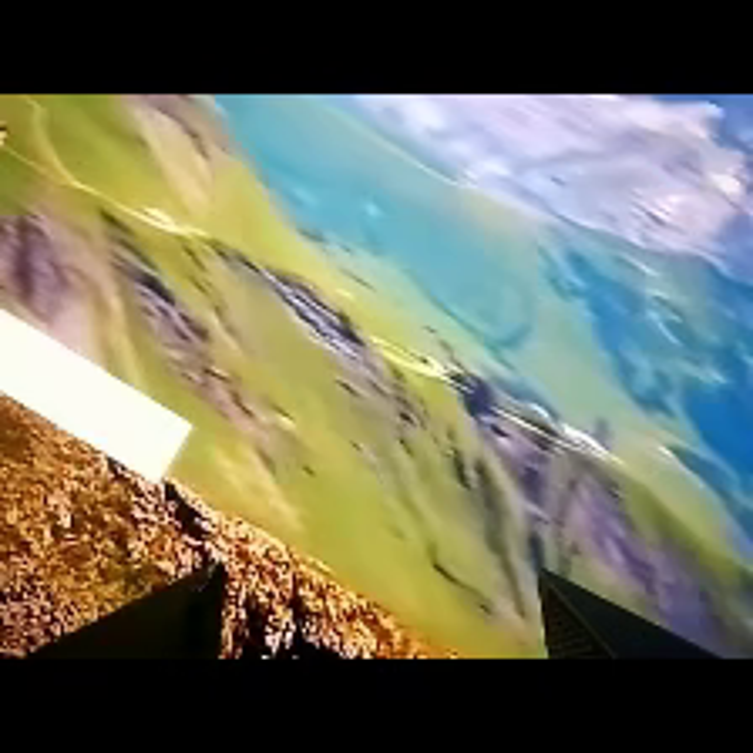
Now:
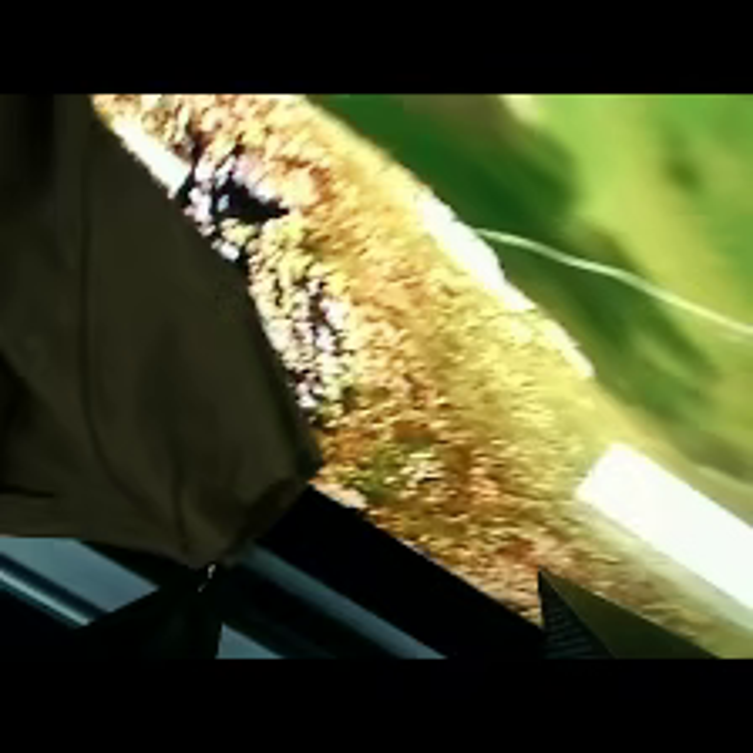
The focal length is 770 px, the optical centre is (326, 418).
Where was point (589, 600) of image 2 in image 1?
on the gripper
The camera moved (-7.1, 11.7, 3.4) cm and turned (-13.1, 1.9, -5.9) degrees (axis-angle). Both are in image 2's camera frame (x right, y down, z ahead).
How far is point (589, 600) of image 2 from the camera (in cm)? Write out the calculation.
Match in image 1: it moves with the camera, so can't triangulate
Depth by eye ≈ 16.7 cm
